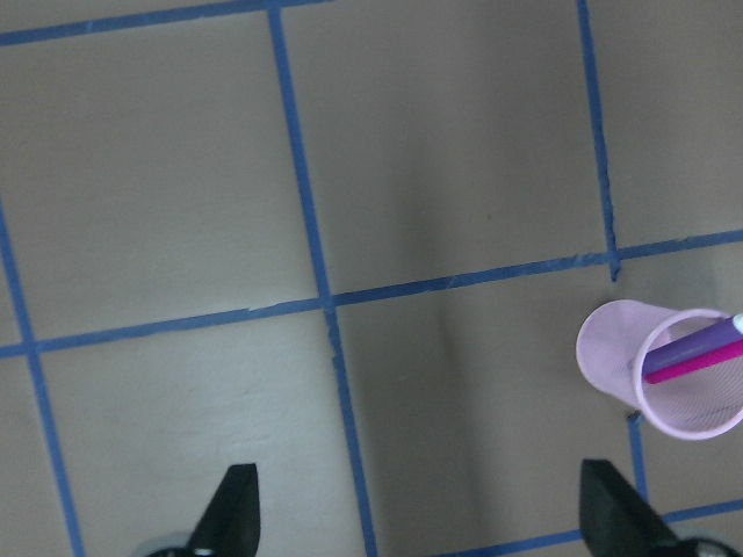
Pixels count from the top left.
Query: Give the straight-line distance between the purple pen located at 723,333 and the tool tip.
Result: 28.6 cm
